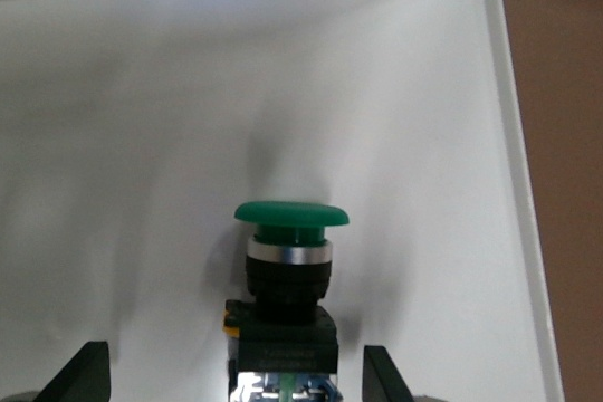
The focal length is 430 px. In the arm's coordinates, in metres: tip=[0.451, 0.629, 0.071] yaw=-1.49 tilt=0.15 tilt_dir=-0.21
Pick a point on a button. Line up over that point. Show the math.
Button: pixel (288, 307)
Spot straight below the gripper: (240, 355)
Offset right in the picture ≈ 0.016 m
Offset up in the picture ≈ 0.023 m
Picture right, in the arm's axes = (cos(yaw), sin(yaw)) = (cos(-1.49), sin(-1.49)) = (0.081, -0.997)
Picture up, in the arm's axes = (-sin(yaw), cos(yaw)) = (0.997, 0.081)
Move = offset right × picture right + offset up × picture up = 0.016 × (0.081, -0.997) + 0.023 × (0.997, 0.081) = (0.024, -0.014) m
Target = tip + move = (0.451, 0.629) + (0.024, -0.014) = (0.475, 0.615) m
Length of the move = √(0.024² + (-0.014)²) = 0.028 m
Lined up before the move (within 0.02 m)? 0.028 ≥ 0.02, so no
